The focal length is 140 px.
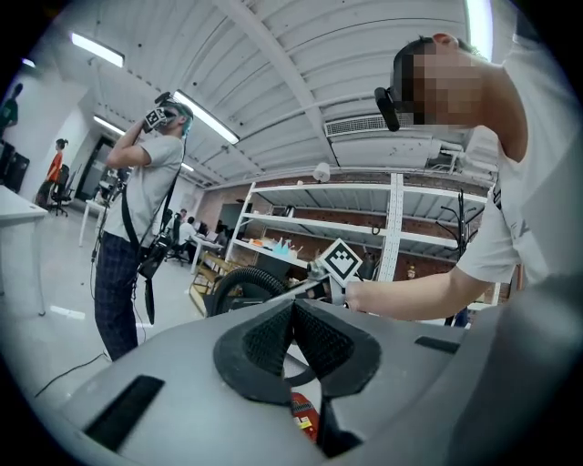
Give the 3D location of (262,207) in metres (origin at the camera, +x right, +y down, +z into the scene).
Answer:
(-0.608, -0.500, 2.820)

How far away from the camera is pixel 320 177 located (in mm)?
1674

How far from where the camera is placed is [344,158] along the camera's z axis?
1828 mm

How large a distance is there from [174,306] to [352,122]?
3179mm

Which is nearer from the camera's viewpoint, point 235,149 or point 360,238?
point 360,238

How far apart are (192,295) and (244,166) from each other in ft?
10.140

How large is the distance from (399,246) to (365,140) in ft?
4.329

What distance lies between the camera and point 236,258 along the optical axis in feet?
9.511

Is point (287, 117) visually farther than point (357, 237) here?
Yes

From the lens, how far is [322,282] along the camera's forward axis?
23.3 cm

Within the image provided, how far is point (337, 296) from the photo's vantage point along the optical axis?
0.700ft

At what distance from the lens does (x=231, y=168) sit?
12.231ft

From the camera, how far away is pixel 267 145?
8.101 feet

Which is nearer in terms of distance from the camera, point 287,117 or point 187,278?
point 287,117

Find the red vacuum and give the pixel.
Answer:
(305, 413)

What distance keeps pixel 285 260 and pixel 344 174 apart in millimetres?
1729

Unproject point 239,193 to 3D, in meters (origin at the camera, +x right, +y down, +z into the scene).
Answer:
(-1.490, -1.089, 3.680)

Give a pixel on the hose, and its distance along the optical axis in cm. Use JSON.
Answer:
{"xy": [238, 281], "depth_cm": 27.8}

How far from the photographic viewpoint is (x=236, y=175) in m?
4.082
